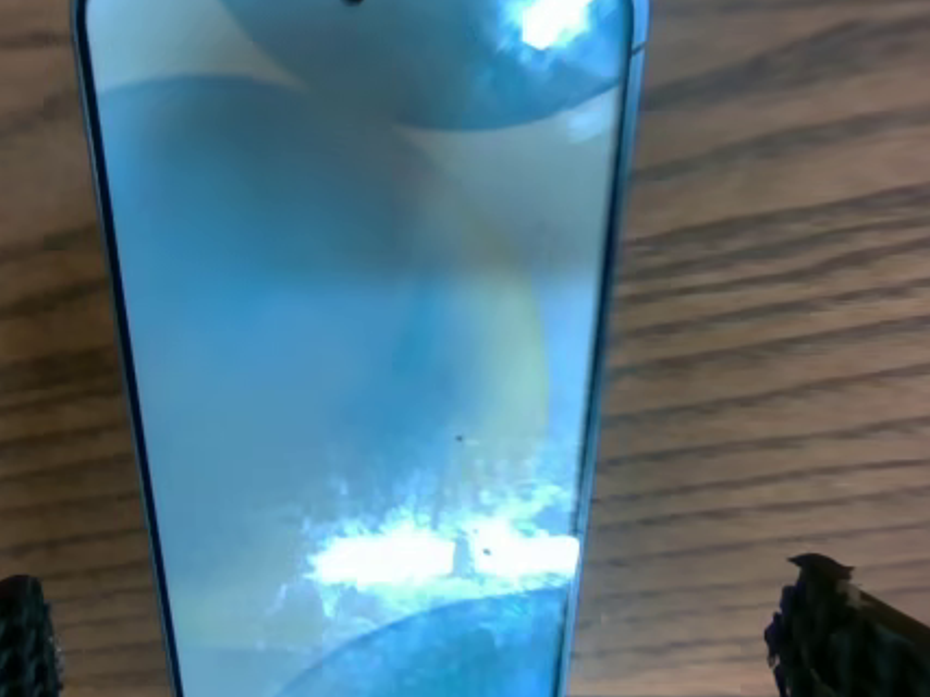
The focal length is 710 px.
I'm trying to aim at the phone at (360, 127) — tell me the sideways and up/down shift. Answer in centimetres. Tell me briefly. About 0 cm to the left and 6 cm up.
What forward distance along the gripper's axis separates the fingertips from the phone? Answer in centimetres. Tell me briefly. 3 cm forward.
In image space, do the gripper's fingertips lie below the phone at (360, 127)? Yes.
